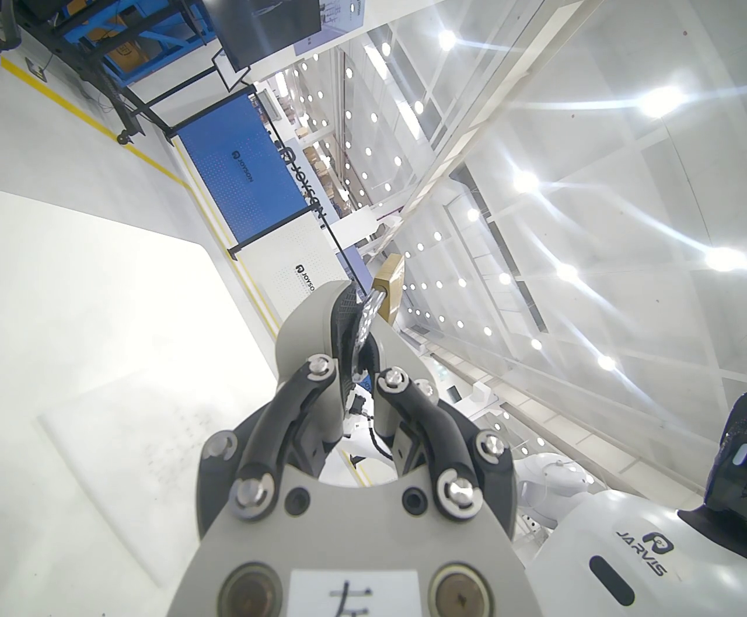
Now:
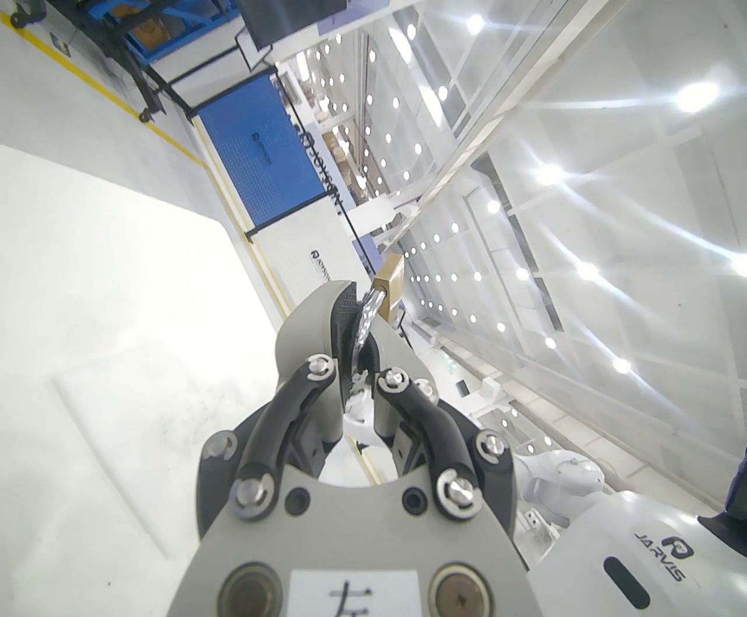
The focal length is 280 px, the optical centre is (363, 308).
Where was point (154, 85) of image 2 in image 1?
[132, 106]
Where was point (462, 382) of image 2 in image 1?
[453, 388]
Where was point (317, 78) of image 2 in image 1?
[296, 94]
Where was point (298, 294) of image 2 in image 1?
[284, 308]
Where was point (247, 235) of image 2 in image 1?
[231, 252]
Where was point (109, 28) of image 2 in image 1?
[85, 52]
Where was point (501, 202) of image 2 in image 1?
[480, 210]
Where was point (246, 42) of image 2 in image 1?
[223, 63]
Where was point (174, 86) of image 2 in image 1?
[152, 107]
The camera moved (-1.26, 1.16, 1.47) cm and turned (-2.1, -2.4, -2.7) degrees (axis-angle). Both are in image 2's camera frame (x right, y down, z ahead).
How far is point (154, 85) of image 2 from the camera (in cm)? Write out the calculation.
Same point in image 1: (132, 106)
Lens distortion: too large to triangulate
Depth ≈ 234.2 cm
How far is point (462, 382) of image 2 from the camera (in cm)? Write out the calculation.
Same point in image 1: (453, 388)
Lens distortion: small
Corrected for the turn = (453, 388) rotated by (2.1, 2.4, 2.7) degrees = (461, 382)
Disparity in x = 461 - 462 = -1 px, too small to triangulate
Depth ≈ 730.1 cm
